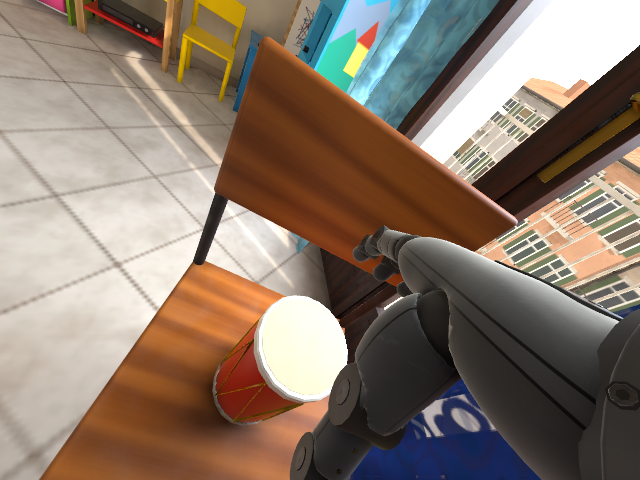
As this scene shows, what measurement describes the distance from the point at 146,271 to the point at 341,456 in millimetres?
952

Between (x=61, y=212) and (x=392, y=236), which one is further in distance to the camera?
(x=61, y=212)

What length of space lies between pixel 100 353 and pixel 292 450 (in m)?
0.616

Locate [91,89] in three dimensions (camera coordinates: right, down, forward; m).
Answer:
(-1.135, -0.748, 1.207)

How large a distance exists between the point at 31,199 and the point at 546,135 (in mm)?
1468

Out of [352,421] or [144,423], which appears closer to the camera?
[352,421]

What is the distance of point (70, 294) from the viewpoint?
2.262ft

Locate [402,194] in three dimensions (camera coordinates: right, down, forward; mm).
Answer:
(99, -55, 291)

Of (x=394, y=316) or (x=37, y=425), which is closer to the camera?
(x=394, y=316)

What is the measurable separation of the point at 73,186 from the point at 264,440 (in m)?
1.079

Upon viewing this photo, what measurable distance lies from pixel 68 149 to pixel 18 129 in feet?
0.494

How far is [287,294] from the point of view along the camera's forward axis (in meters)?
1.066

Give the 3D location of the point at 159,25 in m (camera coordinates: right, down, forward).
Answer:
(-1.049, -1.402, 1.589)

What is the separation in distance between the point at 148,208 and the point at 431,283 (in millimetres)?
1156

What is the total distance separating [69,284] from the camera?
2.303ft

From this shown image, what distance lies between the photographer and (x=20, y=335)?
594 mm

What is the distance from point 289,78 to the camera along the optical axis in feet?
0.745

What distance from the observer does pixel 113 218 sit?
2.886 ft

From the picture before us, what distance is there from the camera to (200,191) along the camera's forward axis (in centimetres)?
116.8

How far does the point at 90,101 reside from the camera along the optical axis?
3.796ft

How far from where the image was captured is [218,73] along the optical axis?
196.4 cm

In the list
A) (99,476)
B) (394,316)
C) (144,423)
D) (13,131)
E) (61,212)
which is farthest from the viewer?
(13,131)

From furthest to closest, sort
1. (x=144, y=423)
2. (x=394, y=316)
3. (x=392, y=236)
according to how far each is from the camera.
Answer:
(x=144, y=423) → (x=392, y=236) → (x=394, y=316)
